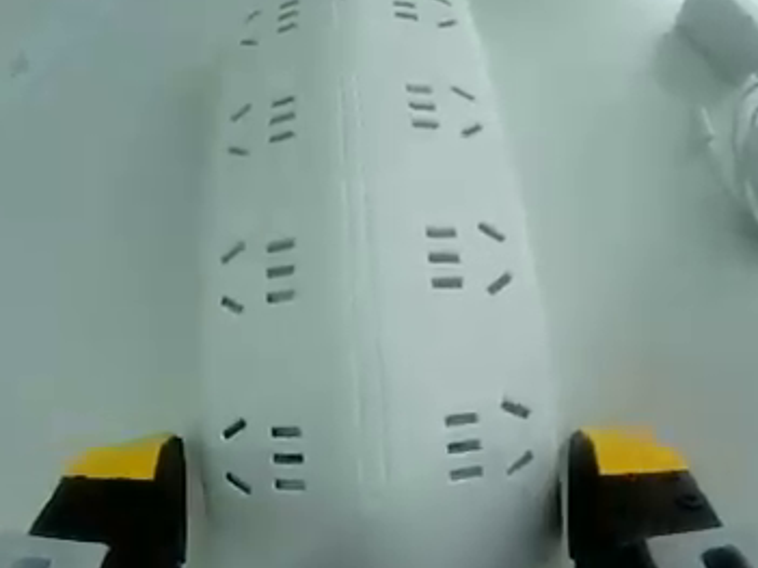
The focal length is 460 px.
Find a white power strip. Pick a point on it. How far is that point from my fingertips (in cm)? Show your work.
Where the fingertips would meet: pixel (356, 406), depth: about 12.4 cm
White power strip: pixel (368, 271), depth: about 10.4 cm
Forward = object depth - fingertip depth = 10.4 - 12.4 = -2.0 cm
Right of the fingertips: about 0.3 cm
Down from the fingertips: about -4.1 cm
Straight-line distance = sqrt(forward^2 + right^2 + down^2) = sqrt((-2.0)^2 + 0.3^2 + (-4.1)^2) = 4.6 cm
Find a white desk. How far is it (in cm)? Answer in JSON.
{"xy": [44, 141], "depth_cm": 16.7}
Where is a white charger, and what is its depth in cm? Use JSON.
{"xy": [728, 18], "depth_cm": 14.2}
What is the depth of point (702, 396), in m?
0.115
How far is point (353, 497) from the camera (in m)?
0.086
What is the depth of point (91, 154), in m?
0.162
